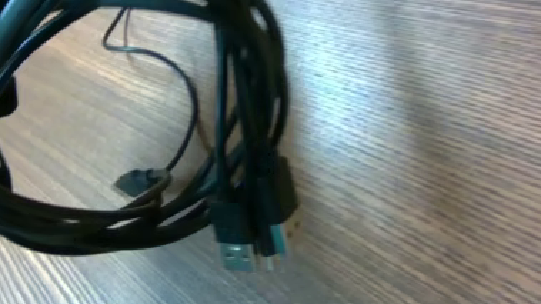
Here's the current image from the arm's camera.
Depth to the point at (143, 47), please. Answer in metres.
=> 0.332 meters
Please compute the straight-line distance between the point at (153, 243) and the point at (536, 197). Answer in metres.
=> 0.141 meters
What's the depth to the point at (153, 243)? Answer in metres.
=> 0.149 meters
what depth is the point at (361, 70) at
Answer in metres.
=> 0.236 meters
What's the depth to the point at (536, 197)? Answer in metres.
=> 0.184 meters
